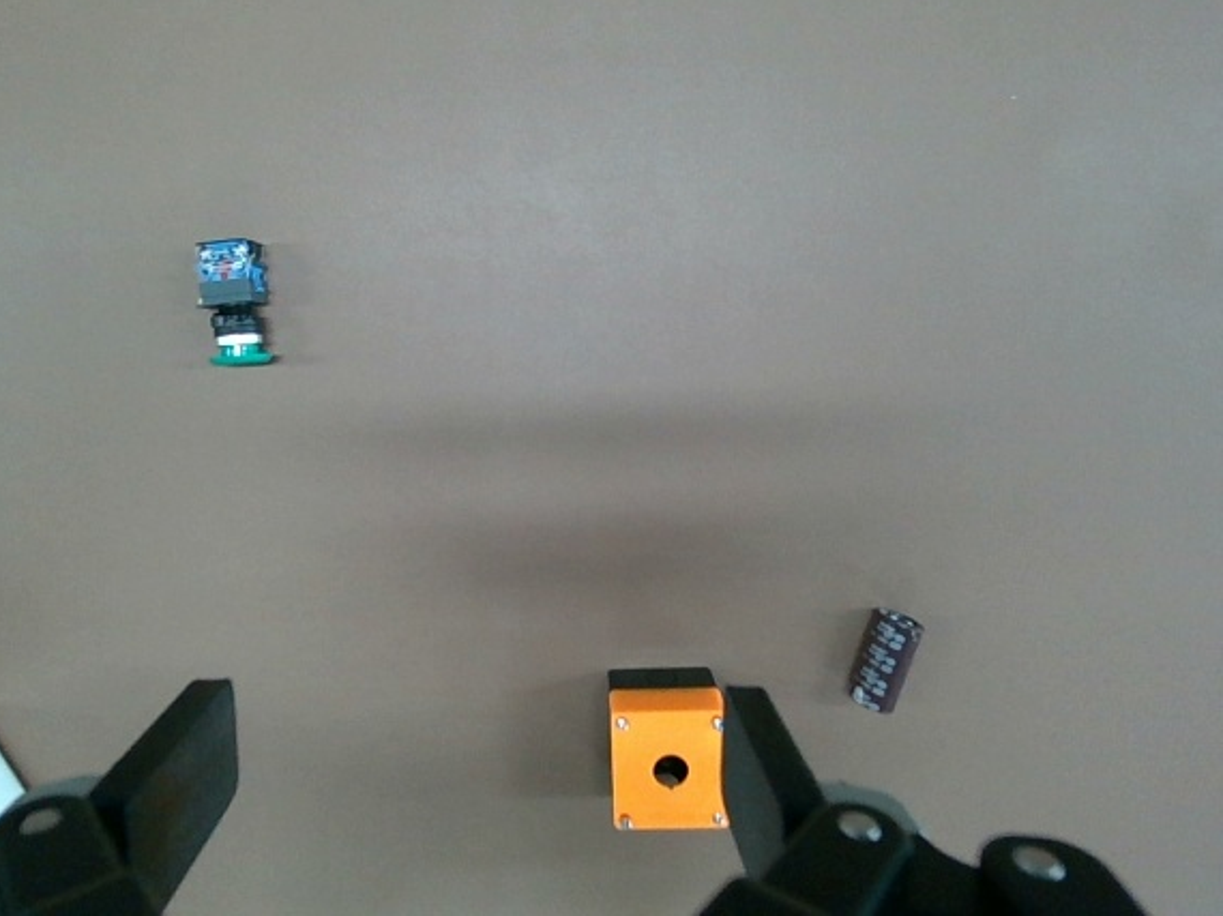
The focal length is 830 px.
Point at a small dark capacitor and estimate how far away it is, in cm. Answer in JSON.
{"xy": [887, 657], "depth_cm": 53.5}
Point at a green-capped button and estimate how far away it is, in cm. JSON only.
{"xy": [239, 297], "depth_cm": 51.6}
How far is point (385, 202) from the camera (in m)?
0.54
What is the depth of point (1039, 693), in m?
0.56
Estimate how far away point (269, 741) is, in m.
0.59
